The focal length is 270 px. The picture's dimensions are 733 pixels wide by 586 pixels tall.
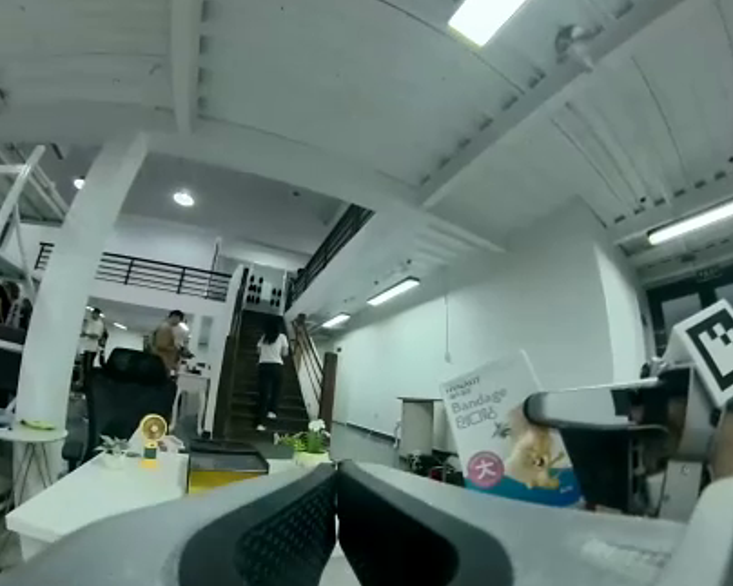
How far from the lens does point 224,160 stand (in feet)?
6.290

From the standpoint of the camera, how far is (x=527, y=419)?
19.1 centimetres

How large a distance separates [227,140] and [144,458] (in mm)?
2145

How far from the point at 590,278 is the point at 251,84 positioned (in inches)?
123.52

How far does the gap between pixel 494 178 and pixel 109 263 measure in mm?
8680

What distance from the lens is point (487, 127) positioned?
6.151 feet

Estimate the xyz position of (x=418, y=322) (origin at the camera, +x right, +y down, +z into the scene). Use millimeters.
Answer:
(808, 443, 4238)

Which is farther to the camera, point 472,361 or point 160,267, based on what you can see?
point 160,267

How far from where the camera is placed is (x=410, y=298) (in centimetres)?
451.9

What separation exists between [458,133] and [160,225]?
26.738ft

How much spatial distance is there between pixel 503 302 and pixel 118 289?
8392 millimetres

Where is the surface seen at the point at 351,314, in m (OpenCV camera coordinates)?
(-0.325, 0.456, 5.774)

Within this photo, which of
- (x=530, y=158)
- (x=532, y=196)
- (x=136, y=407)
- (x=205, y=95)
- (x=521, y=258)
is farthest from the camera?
(x=521, y=258)

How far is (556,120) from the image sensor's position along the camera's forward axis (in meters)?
1.716

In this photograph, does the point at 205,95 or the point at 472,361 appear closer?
the point at 205,95

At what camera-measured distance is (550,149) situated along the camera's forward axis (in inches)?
77.73

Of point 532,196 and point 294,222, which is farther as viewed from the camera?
point 294,222

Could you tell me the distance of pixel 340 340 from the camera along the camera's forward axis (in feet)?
21.478

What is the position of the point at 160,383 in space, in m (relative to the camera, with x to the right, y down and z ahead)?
(-1.163, 0.490, 1.245)

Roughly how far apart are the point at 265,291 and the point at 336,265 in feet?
16.818

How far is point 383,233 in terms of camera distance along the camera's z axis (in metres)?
3.339

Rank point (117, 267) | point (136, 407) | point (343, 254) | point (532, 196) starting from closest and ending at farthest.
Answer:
point (136, 407)
point (532, 196)
point (343, 254)
point (117, 267)

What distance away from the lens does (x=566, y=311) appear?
233.5cm
